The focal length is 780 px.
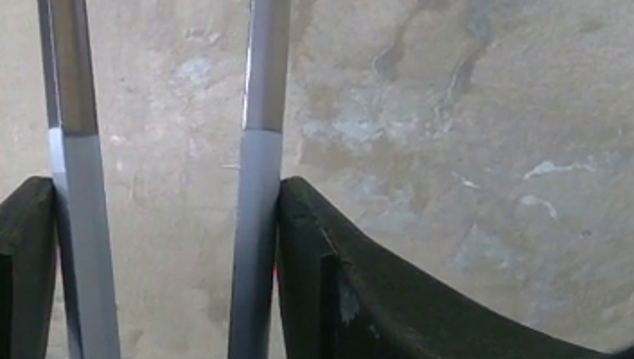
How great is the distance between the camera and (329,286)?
0.101m

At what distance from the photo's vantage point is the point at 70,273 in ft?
0.431

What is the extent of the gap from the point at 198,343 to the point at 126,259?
1.47 inches

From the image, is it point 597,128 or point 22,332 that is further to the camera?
point 597,128

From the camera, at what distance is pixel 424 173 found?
0.741 feet

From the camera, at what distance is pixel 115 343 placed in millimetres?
137

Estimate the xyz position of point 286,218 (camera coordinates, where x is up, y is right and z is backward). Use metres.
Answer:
(-0.006, -0.006, -0.133)

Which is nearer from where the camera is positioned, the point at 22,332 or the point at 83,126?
the point at 22,332

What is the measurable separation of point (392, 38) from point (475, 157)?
4.0cm

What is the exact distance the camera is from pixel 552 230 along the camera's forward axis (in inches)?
8.99

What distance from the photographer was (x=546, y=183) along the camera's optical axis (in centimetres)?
22.3

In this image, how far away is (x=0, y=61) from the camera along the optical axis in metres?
0.227

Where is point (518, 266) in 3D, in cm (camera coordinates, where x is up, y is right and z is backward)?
(-2.4, 5.5, -23.4)

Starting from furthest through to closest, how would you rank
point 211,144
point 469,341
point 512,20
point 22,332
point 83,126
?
point 211,144 → point 512,20 → point 83,126 → point 22,332 → point 469,341

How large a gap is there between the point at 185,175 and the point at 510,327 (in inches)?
6.38

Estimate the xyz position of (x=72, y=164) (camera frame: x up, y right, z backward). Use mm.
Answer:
(2, -43, -131)

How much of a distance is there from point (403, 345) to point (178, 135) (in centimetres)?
16.6

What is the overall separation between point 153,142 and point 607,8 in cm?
12.8

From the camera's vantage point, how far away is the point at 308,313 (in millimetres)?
117

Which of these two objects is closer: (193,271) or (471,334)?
(471,334)

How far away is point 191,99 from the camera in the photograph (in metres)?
0.225

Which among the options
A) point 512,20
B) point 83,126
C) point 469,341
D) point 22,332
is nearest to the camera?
point 469,341
